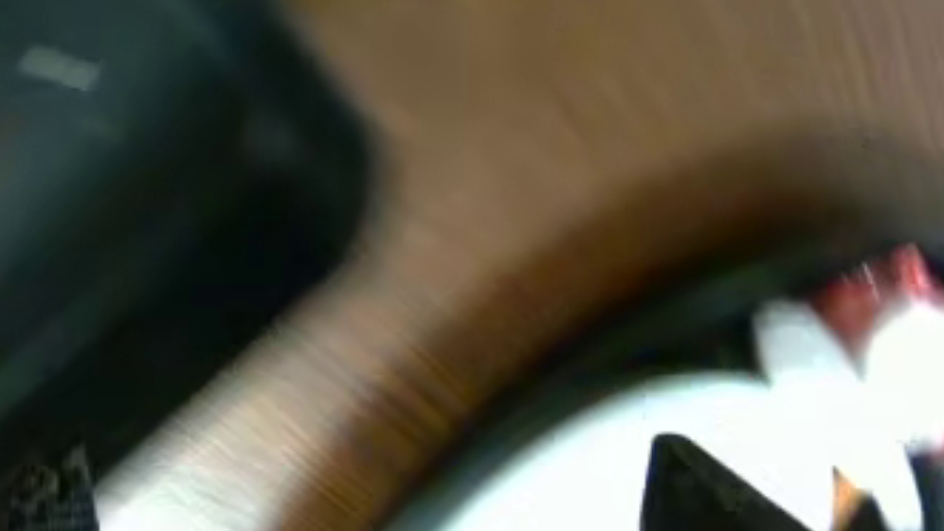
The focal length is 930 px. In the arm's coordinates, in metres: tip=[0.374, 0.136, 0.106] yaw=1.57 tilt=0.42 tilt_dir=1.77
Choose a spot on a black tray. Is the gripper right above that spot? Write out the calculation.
Black tray: at (160, 217)
Going straight down, the gripper lands at: (148, 135)
Error right in the image ≈ 0.001 m
Error up in the image ≈ -0.019 m
Image right, in the arm's axes = (cos(yaw), sin(yaw)) = (cos(1.57), sin(1.57)) = (0.001, 1.000)
Image up, in the arm's axes = (-sin(yaw), cos(yaw)) = (-1.000, 0.001)
Move = error right · image right + error up · image up = 0.001 · (0.001, 1.000) + (-0.019) · (-1.000, 0.001) = (0.019, 0.001) m
New position = tip + move = (0.374, 0.136) + (0.019, 0.001) = (0.393, 0.137) m
Distance to move = √(0.019² + 0.001²) = 0.019 m
Lined up (within 0.02 m)? 0.019 < 0.02, so yes
